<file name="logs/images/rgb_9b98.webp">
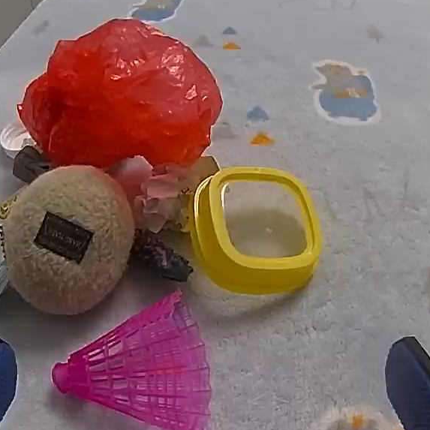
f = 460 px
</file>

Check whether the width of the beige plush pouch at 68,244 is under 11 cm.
Yes
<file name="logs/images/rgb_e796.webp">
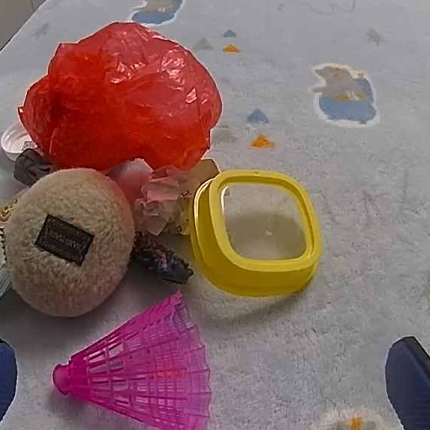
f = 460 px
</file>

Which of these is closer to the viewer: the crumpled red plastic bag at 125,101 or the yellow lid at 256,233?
The crumpled red plastic bag
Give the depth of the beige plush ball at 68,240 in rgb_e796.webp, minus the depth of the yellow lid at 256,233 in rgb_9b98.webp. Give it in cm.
-5.5 cm
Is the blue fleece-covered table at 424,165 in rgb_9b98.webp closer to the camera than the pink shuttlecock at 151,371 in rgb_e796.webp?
No
